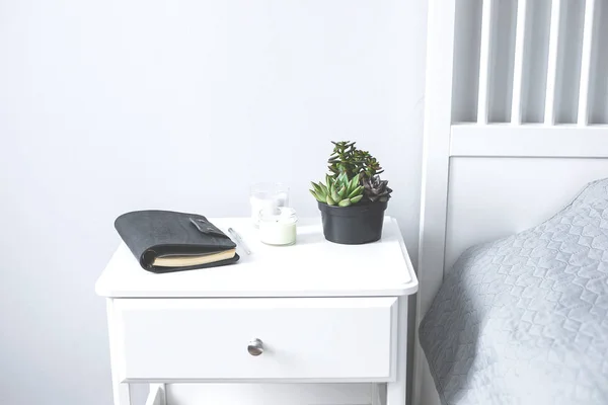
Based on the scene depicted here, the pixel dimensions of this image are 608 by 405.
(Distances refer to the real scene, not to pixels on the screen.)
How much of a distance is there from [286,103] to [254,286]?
518mm

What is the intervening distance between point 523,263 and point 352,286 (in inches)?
11.7

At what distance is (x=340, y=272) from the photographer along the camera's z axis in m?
1.25

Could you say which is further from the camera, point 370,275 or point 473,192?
point 473,192

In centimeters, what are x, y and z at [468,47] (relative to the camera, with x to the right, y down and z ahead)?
(33, -31, 155)

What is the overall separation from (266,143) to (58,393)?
0.76m

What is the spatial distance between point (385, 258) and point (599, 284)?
346 mm

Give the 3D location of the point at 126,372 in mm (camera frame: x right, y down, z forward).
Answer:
(-284, 271, 1226)

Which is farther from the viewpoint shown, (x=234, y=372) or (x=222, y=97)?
(x=222, y=97)

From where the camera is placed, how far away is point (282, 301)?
3.94 ft

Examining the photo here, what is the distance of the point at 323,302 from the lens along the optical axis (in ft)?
3.92

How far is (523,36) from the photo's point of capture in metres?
1.46

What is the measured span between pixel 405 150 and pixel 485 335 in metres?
0.53

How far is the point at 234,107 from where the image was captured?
160cm

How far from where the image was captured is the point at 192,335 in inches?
47.4

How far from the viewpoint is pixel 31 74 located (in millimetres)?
1596

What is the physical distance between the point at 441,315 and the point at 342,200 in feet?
0.96

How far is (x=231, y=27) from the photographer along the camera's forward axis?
5.12 ft

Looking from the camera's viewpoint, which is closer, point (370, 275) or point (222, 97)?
point (370, 275)

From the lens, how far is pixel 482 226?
5.06 feet

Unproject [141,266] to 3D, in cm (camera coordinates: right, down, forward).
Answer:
(-27, 11, 126)
